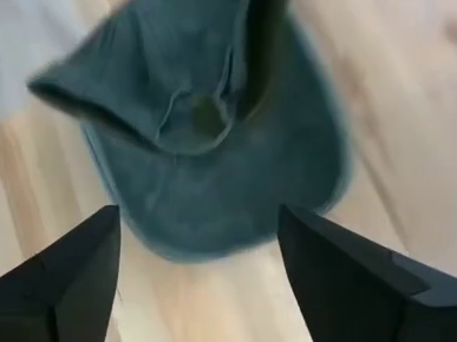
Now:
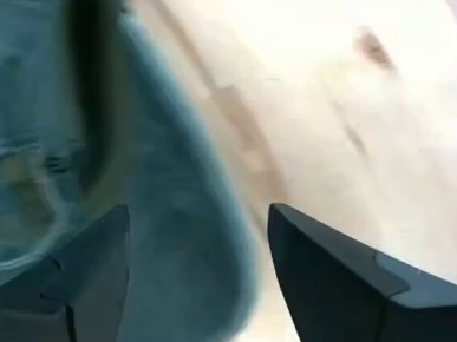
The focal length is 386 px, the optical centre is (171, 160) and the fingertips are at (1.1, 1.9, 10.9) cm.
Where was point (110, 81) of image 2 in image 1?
[269, 46]
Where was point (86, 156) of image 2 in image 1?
[244, 95]
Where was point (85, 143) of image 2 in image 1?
[245, 87]
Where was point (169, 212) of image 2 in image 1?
[298, 130]
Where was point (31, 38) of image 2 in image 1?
[220, 19]
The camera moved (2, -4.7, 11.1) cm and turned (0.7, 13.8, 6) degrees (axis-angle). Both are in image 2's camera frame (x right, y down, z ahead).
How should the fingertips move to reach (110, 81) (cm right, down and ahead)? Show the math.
Same point in image 1: (269, 46)
Lens distortion: small
Without the rotation = (269, 46) rotated by (-0.7, -13.8, -6) degrees = (162, 50)
Disparity in x = 162 - 110 = 52 px
Pixels from centre = 162 - 171 = -9 px
Depth = (focal length * move right - pixels from centre * move ahead) / disparity = (386 * 2 - (-9) * 11.1) / 52 = (772 - (-99.9)) / 52 = 871.9 / 52 = 16.8 cm
Right of the camera = (x - centre x) * depth / focal length = (110 - 171) * 16.8 / 386 = -2.7 cm
Down from the camera = (y - centre y) * depth / focal length = (81 - 160) * 16.8 / 386 = -3.4 cm
From the fingertips = (right, down, depth) - fingertips = (-2.7, -3.4, 16.8) - (1.1, 1.9, 10.9) = (-3.8, -5.3, 5.9) cm
Would the fingertips close on that exact spot? no
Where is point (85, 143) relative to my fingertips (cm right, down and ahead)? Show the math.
Same point in image 1: (245, 87)
Lens distortion: small
Without the rotation = (245, 87) rotated by (-0.7, -13.8, -6) degrees = (144, 91)
Disparity in x = 144 - 85 = 59 px
Pixels from centre = 144 - 171 = -27 px
Depth = (focal length * move right - pixels from centre * move ahead) / disparity = (386 * 2 - (-27) * 11.1) / 59 = (772 - (-299.7)) / 59 = 1071.7 / 59 = 18.2 cm
Right of the camera = (x - centre x) * depth / focal length = (85 - 171) * 18.2 / 386 = -4.1 cm
Down from the camera = (y - centre y) * depth / focal length = (143 - 160) * 18.2 / 386 = -0.8 cm
From the fingertips = (right, down, depth) - fingertips = (-4.1, -0.8, 18.2) - (1.1, 1.9, 10.9) = (-5.2, -2.7, 7.3) cm
Would the fingertips close on that exact spot? no
